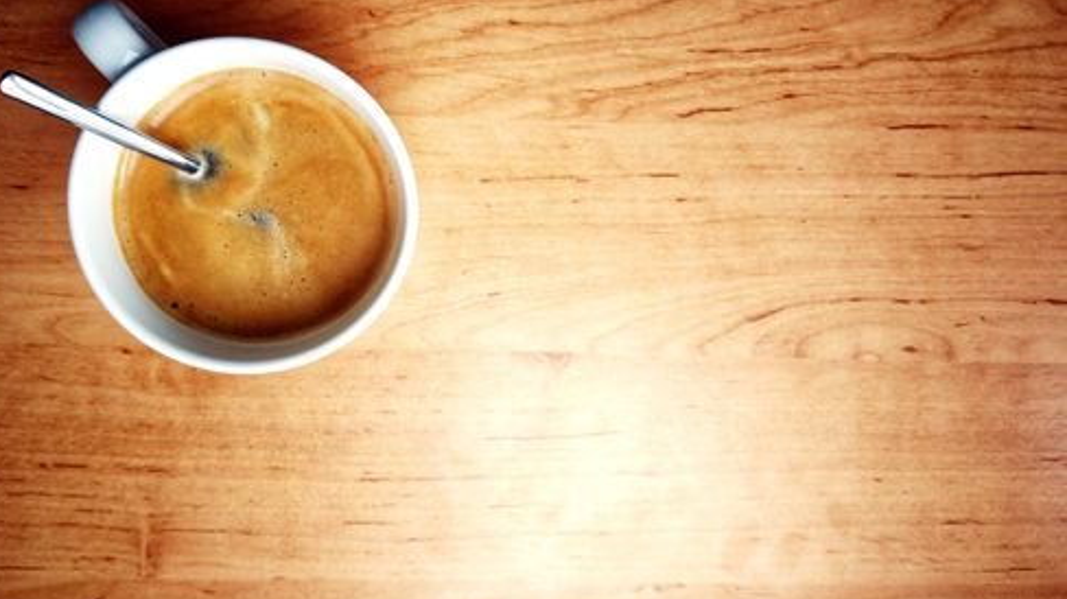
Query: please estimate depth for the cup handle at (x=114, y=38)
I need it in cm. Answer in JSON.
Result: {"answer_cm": 30.9}
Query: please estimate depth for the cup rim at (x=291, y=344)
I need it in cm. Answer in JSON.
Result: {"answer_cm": 33.0}
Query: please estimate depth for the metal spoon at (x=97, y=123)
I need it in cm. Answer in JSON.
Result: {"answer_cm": 29.6}
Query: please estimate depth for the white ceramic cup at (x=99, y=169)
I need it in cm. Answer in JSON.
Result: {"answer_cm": 32.1}
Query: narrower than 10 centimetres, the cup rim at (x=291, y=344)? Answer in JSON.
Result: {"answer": true}
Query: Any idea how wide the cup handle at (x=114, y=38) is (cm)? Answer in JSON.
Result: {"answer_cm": 1.8}
